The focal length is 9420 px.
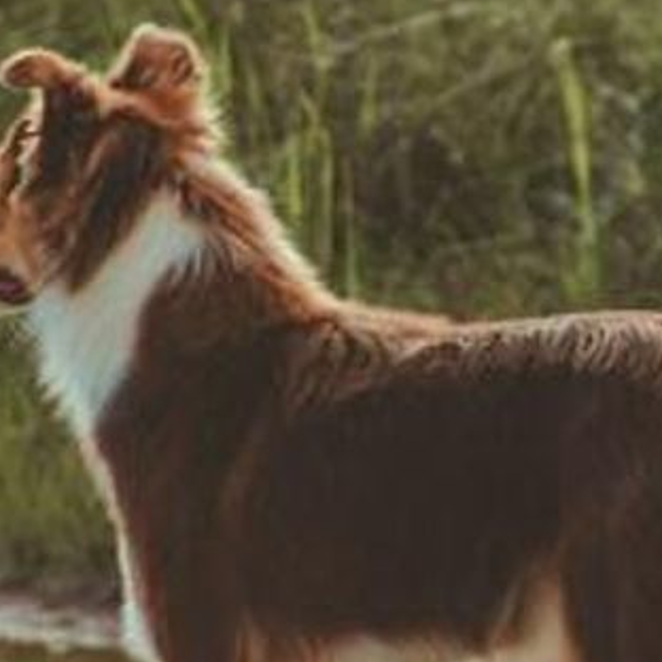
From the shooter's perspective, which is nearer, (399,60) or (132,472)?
(132,472)

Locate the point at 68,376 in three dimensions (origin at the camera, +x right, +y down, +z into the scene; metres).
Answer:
(-0.38, 0.07, 13.70)

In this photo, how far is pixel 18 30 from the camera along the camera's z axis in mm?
25412

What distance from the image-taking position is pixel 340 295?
76.2 ft

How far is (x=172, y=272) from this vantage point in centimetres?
1354

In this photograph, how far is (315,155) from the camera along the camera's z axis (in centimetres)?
2413

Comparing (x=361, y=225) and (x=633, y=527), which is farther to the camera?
(x=361, y=225)

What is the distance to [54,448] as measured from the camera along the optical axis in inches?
910

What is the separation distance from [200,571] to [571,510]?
36.2 inches

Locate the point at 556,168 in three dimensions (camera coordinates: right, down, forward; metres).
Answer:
(0.57, -0.41, 23.96)

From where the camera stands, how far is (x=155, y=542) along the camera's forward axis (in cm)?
1327

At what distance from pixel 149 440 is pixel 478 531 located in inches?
34.6

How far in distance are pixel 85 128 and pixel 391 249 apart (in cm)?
1021

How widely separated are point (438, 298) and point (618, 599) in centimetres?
1104

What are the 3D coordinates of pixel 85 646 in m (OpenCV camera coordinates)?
(-0.56, 0.72, 21.51)

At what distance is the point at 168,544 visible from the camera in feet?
43.4

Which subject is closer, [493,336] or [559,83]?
[493,336]

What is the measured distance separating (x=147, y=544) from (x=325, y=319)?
16.9 inches

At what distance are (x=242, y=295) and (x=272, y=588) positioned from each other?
0.66 metres

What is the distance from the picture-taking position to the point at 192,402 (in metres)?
13.4

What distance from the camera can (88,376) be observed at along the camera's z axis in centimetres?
1362
